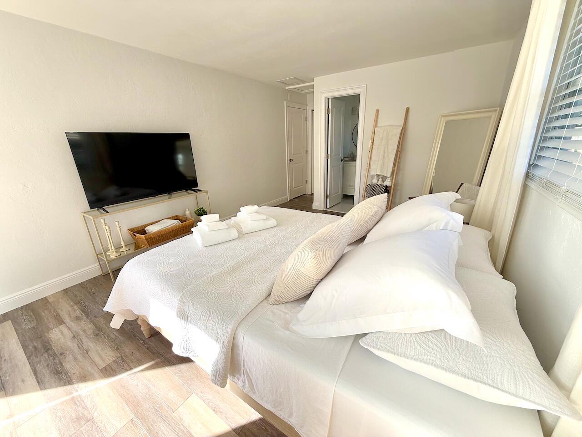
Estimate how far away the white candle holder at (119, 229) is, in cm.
261.9
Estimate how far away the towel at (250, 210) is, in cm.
221.5
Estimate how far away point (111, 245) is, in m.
2.441
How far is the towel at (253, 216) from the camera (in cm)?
218.8
